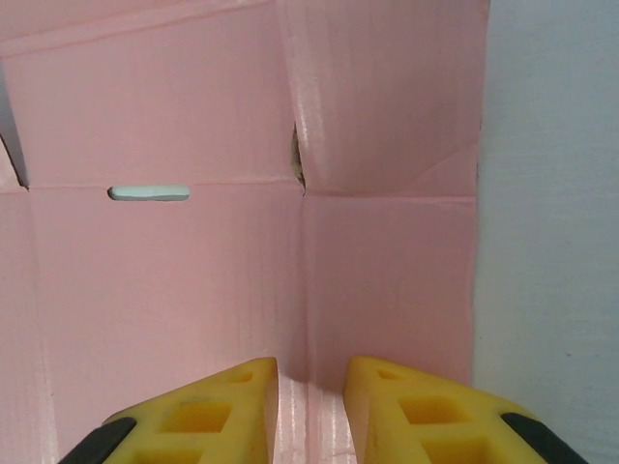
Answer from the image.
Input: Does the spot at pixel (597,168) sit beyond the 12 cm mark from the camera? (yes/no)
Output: no
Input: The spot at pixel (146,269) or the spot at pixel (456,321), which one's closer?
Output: spot at pixel (456,321)
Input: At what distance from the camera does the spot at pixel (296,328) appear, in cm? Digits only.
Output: 9.0
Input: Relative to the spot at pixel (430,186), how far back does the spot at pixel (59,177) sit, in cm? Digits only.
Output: 3.2
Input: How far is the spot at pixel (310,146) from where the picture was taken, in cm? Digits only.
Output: 8.3
